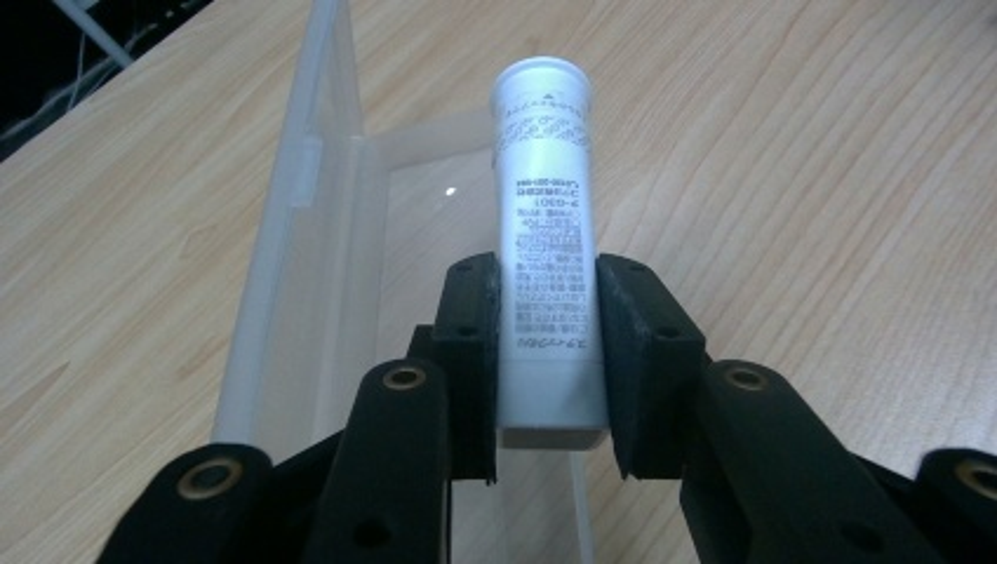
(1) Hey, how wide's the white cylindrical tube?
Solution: 2 centimetres
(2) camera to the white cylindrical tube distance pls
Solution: 9 centimetres
